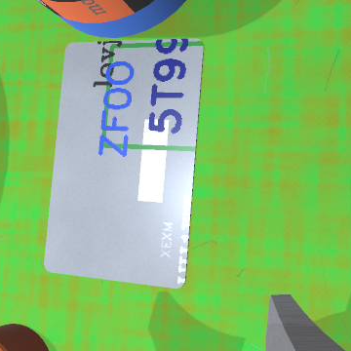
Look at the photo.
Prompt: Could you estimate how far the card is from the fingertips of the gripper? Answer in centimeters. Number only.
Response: 8.8

